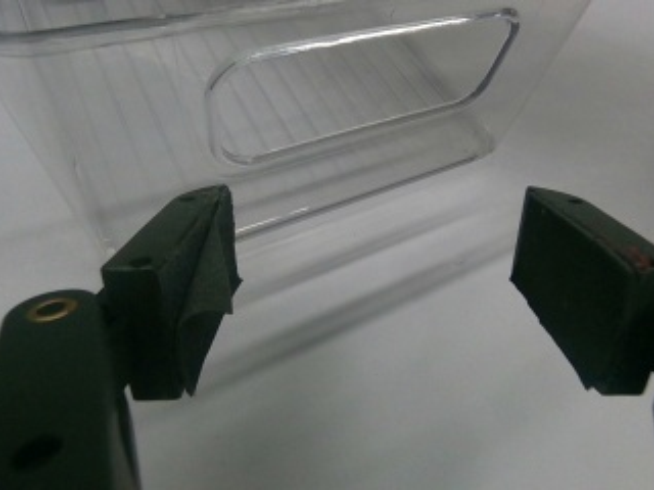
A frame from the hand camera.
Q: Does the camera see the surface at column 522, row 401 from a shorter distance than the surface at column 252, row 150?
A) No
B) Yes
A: B
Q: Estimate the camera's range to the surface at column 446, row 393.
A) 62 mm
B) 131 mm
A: B
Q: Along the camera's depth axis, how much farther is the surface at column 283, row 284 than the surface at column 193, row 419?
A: 23 mm.
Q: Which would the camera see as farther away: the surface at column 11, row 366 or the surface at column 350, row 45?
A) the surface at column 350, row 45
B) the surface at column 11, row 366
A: A
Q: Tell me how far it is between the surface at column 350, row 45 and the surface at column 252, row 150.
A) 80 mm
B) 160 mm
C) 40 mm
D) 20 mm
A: A
